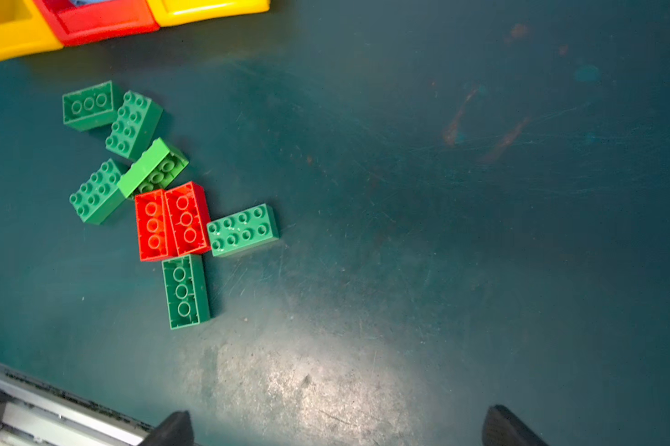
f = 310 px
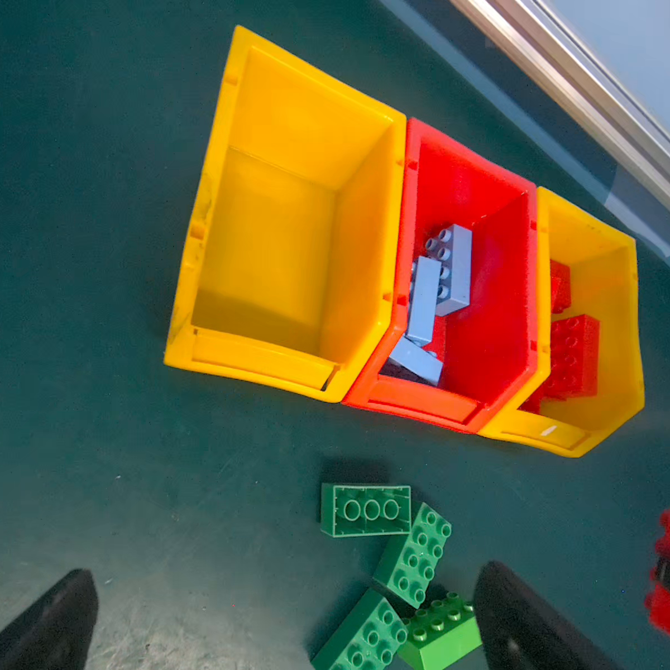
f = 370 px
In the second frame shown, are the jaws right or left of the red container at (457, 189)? left
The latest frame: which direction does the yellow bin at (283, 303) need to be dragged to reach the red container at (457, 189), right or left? right
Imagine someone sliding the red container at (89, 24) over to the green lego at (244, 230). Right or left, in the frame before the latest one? right
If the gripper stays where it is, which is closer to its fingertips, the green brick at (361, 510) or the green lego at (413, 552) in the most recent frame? the green brick
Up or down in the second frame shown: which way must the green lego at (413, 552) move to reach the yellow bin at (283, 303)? up
